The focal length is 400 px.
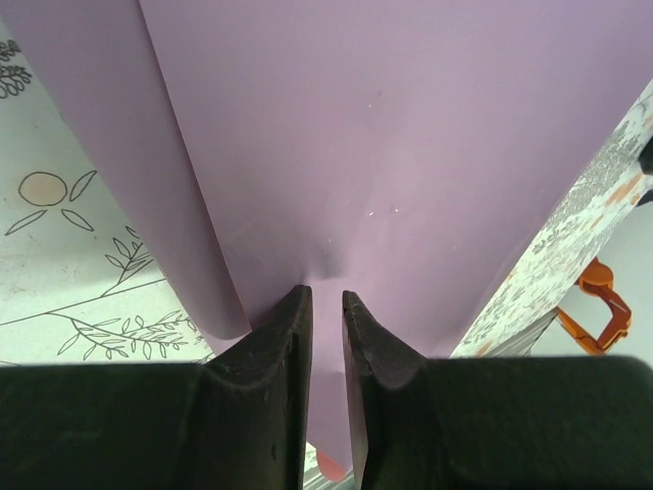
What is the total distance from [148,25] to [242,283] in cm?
8.3

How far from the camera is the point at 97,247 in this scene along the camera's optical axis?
106 millimetres

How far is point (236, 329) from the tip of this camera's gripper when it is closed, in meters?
0.039

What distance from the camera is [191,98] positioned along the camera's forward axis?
95 millimetres

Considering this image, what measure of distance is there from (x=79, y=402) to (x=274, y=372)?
45 millimetres

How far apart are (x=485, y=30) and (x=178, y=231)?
12.4cm

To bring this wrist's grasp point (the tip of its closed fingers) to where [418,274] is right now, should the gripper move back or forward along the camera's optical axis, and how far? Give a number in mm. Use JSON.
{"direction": "forward", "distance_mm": 46}

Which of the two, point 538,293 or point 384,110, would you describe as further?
point 538,293

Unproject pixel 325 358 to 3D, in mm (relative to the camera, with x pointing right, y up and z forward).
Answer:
(2, -55, 193)

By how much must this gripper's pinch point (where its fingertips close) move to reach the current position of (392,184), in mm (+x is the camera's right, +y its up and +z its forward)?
(25, 42, 1)

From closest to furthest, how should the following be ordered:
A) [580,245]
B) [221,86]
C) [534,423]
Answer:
[534,423]
[221,86]
[580,245]

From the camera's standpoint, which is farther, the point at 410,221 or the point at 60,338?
the point at 410,221

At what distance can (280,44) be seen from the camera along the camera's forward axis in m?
0.099

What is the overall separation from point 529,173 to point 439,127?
92mm

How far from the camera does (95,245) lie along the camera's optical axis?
0.106m

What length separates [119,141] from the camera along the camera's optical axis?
93 mm

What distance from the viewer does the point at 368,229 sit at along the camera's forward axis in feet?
0.512

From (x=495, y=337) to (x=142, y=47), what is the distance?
53.4 centimetres

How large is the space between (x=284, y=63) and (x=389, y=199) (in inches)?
2.73

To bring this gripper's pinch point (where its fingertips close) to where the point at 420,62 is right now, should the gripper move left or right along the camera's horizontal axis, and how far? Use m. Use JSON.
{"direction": "right", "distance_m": 0.030}

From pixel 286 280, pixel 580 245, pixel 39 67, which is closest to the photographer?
pixel 39 67

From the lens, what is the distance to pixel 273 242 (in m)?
0.135

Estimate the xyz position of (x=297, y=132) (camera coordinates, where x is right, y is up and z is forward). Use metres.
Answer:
(-0.007, 0.033, 0.116)

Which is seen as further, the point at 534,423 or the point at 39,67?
the point at 39,67

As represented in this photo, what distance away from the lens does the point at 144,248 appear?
115 mm

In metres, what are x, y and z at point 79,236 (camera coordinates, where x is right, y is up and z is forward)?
(-0.063, 0.002, 0.102)

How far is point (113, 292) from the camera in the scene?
0.390 ft
